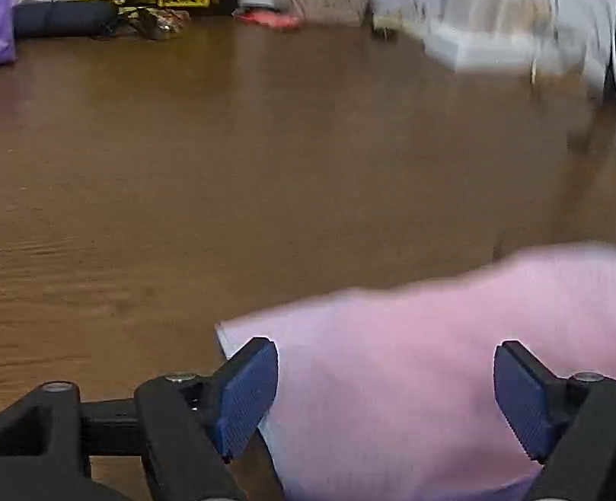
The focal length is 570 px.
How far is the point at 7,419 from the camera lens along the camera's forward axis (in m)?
0.09

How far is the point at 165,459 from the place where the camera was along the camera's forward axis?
0.07 metres

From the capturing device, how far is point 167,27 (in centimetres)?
58.6

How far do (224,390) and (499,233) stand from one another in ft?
0.78

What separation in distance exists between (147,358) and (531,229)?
22.7 cm

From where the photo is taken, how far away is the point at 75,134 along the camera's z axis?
0.37 metres

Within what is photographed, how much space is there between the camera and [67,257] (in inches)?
10.25

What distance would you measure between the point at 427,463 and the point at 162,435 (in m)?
0.11

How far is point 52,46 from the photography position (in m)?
0.53

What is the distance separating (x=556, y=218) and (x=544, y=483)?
30.1 cm

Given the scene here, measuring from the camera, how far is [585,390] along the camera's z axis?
95mm

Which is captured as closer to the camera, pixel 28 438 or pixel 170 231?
pixel 28 438

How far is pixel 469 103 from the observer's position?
48.9 centimetres

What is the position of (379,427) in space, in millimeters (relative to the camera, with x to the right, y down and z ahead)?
(21, 56, 172)

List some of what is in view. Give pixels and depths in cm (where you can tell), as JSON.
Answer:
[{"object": "bench", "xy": [82, 205], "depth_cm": 29.8}, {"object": "pink garment", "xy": [433, 358]}]

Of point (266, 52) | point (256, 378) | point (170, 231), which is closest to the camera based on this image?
point (256, 378)

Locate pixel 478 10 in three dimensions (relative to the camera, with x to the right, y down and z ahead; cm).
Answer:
(17.8, -25.7, 55.1)
